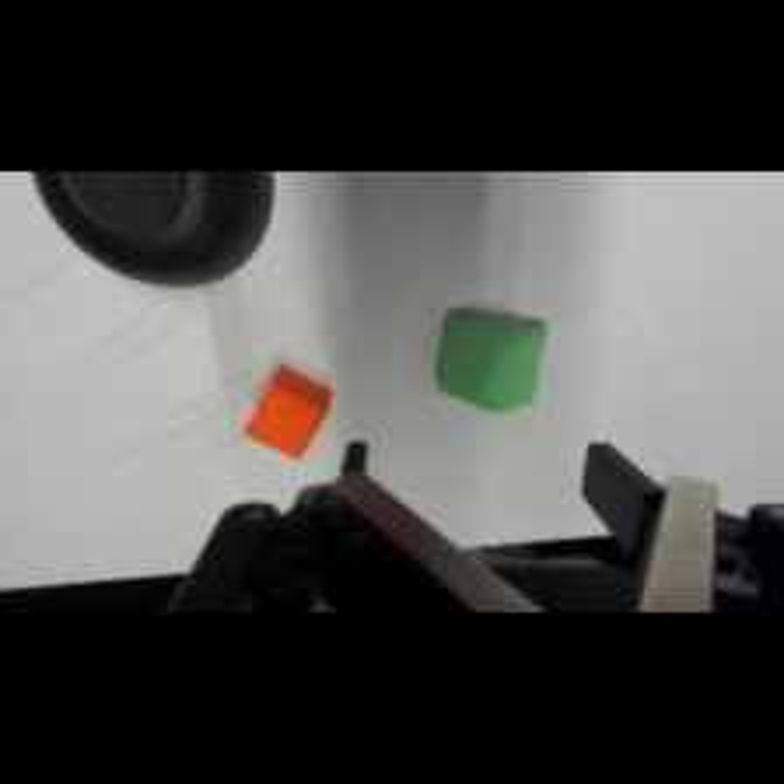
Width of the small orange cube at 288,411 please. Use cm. That'd be about 5.1 cm.
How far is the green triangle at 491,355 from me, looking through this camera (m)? It's 0.370 m away.
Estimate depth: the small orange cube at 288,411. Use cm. I'd estimate 36.9 cm.
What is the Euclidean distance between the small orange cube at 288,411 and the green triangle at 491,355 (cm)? About 18.4 cm, straight-line.
